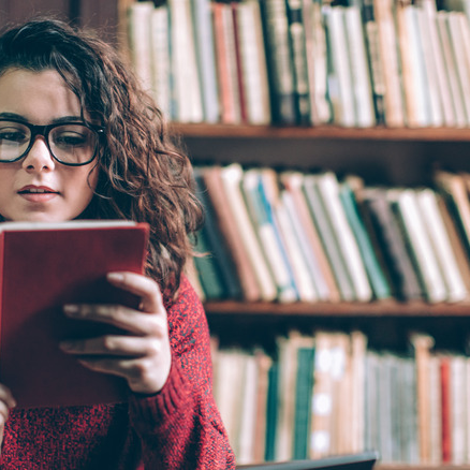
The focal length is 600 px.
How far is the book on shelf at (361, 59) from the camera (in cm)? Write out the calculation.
Endpoints: (353, 6), (366, 127)
Physical size ~ 27.5 cm
Apparent size = sqrt((366 - 353)**2 + (127 - 6)**2) = 122 px
Depth = focal length * physical size / apparent size = 600 * 27.5 / 122 = 135.2 cm
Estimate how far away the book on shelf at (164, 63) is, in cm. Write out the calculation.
Endpoints: (160, 6), (166, 119)
Physical size ~ 25.3 cm
Apparent size = sqrt((166 - 160)**2 + (119 - 6)**2) = 113 px
Depth = focal length * physical size / apparent size = 600 * 25.3 / 113 = 134.3 cm
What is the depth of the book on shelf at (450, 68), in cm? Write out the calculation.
Endpoints: (440, 11), (462, 126)
Physical size ~ 26.9 cm
Apparent size = sqrt((462 - 440)**2 + (126 - 11)**2) = 117 px
Depth = focal length * physical size / apparent size = 600 * 26.9 / 117 = 137.9 cm
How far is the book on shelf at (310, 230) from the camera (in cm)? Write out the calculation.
Endpoints: (288, 172), (339, 299)
Physical size ~ 32.0 cm
Apparent size = sqrt((339 - 288)**2 + (299 - 172)**2) = 137 px
Depth = focal length * physical size / apparent size = 600 * 32.0 / 137 = 140.1 cm
